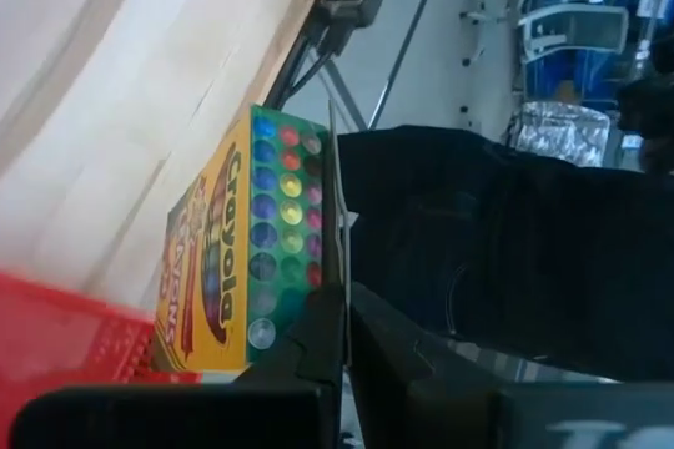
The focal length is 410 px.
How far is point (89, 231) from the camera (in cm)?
23.7
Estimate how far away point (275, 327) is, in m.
0.095
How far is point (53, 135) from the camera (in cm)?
21.2
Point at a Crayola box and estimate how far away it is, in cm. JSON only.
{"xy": [242, 243], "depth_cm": 10.3}
